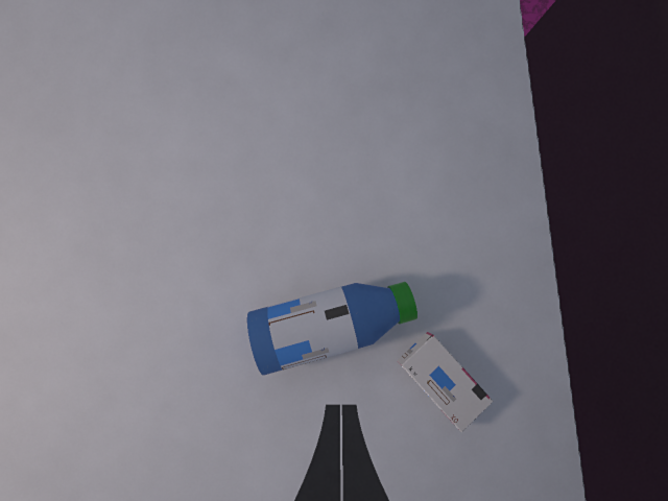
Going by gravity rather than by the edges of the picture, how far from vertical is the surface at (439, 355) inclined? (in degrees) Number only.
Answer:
90
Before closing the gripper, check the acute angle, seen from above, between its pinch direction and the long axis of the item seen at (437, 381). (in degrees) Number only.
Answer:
48
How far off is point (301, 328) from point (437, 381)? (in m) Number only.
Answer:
0.12
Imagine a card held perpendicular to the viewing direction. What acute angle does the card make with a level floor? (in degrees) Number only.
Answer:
5
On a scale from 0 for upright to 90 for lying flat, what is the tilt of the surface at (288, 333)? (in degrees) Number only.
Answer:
82
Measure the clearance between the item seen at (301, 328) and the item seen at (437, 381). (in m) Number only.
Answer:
0.02
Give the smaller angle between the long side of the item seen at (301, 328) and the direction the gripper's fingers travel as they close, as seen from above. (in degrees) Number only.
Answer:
15
